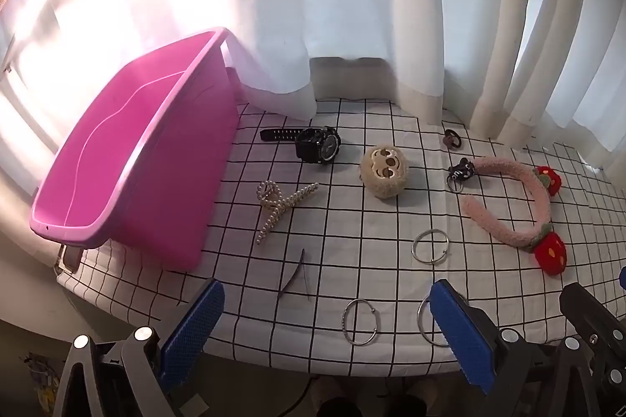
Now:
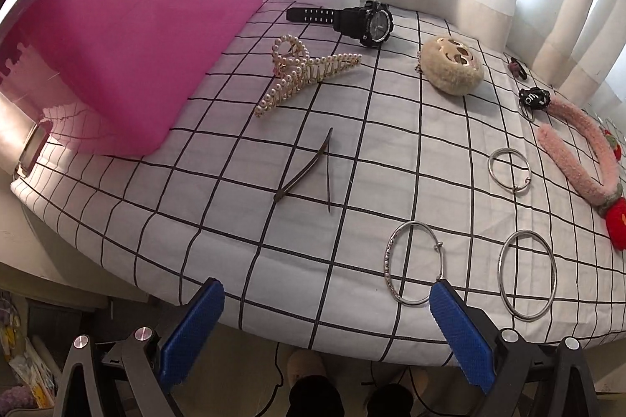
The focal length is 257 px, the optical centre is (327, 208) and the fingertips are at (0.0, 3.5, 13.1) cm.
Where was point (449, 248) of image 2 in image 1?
[382, 311]
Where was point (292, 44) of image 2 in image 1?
[269, 188]
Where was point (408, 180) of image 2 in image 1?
[353, 273]
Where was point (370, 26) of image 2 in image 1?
[322, 151]
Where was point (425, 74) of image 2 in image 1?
[365, 185]
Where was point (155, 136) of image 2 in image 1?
[192, 257]
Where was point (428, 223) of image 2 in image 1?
[367, 298]
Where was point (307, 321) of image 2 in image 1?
[304, 358]
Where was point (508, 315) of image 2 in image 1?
[428, 345]
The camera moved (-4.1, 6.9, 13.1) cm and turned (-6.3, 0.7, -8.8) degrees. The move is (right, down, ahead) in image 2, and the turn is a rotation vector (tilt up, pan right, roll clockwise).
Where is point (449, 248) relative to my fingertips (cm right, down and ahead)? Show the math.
In image 1: (382, 311)
Lens distortion: too large to triangulate
Depth: about 16.1 cm
Right of the camera: about 8.4 cm
Down from the camera: about 2.8 cm
Offset = (right, down, depth) - fingertips = (8.4, 2.8, 16.1) - (0.0, 3.5, 13.1) = (8.4, -0.7, 3.0) cm
If I closed now, would that point be between the fingertips? no
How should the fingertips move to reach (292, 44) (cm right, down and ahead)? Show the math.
In image 1: (269, 188)
Lens distortion: too large to triangulate
Depth: about 19.8 cm
Right of the camera: about -3.2 cm
Down from the camera: about -14.9 cm
Offset = (right, down, depth) - fingertips = (-3.2, -14.9, 19.8) - (0.0, 3.5, 13.1) = (-3.2, -18.4, 6.7) cm
If I closed now, would that point be between the fingertips? no
